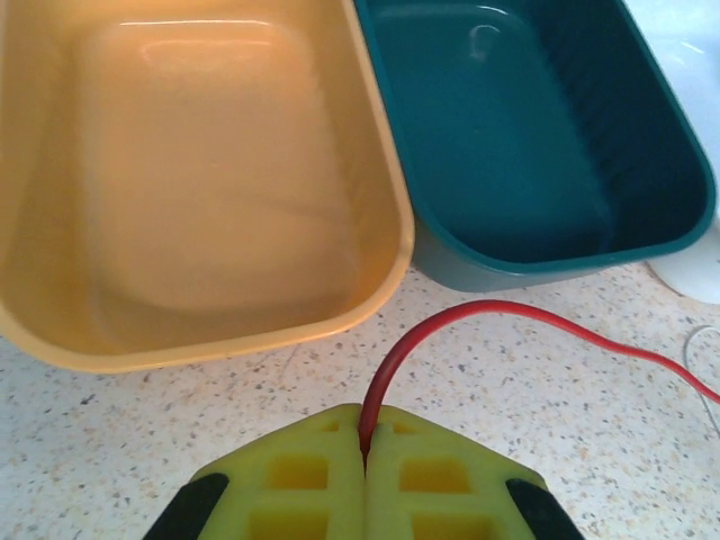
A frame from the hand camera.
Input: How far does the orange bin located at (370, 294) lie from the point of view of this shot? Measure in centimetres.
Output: ~17.6 centimetres
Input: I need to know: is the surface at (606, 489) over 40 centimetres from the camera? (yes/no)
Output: no
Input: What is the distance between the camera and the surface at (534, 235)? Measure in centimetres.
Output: ~26.6 centimetres
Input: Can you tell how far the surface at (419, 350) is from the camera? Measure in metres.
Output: ~0.234 metres
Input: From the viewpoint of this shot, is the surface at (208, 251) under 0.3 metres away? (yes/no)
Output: yes
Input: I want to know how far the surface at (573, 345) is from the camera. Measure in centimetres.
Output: ~25.0 centimetres
